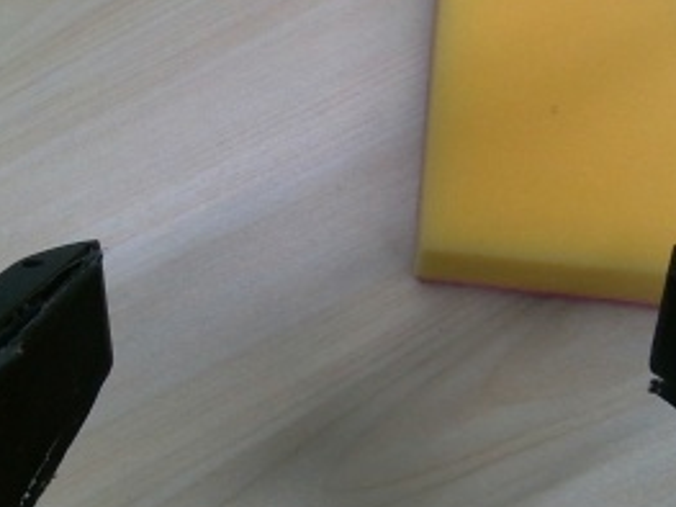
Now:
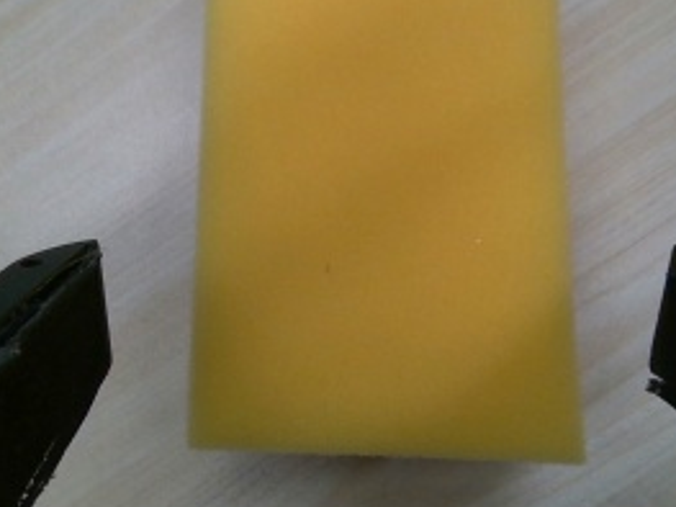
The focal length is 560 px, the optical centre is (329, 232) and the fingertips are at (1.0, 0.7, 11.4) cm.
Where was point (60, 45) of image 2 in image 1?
out of view
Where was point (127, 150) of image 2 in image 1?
[331, 48]
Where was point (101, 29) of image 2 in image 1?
out of view
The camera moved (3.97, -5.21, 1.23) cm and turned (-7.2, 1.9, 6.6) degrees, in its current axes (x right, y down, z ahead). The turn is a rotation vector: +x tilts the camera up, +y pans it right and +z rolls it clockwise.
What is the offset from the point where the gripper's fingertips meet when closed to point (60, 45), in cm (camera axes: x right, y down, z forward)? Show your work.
Same point in image 1: out of view, so can't triangulate
Depth ≈ 14.8 cm
Right of the camera = (x − centre x) × depth ÷ focal length = (60 − 329) × 14.8 ÷ 560 = -7.1 cm
Down from the camera = (y − centre y) × depth ÷ focal length = (45 − 232) × 14.8 ÷ 560 = -4.9 cm
Offset = (right, down, depth) − fingertips = (-7.1, -4.9, 14.8) − (1.0, 0.7, 11.4) = (-8.1, -5.6, 3.4) cm
Between the fingers? no
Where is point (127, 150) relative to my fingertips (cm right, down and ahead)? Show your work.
Same point in image 1: (331, 48)
Lens distortion: small
Without the rotation = (331, 48) rotated by (7.2, -1.9, -6.6) degrees = (286, -32)
Parallax in y = -32 − 150 = -182 px
Pixels from centre = -32 − 232 = -264 px
Depth = (focal length × move down − pixels from centre × move ahead) ÷ parallax = (560 × (-5.21) − (-264) × 1.23) ÷ (-182) = (-2917.6 − (-324.72)) ÷ (-182) = -2592.88 ÷ (-182) = 14.2 cm
Right of the camera = (x − centre x) × depth ÷ focal length = (127 − 329) × 14.2 ÷ 560 = -5.1 cm
Down from the camera = (y − centre y) × depth ÷ focal length = (150 − 232) × 14.2 ÷ 560 = -2.1 cm
Offset = (right, down, depth) − fingertips = (-5.1, -2.1, 14.2) − (1.0, 0.7, 11.4) = (-6.1, -2.8, 2.8) cm
Between the fingers? no
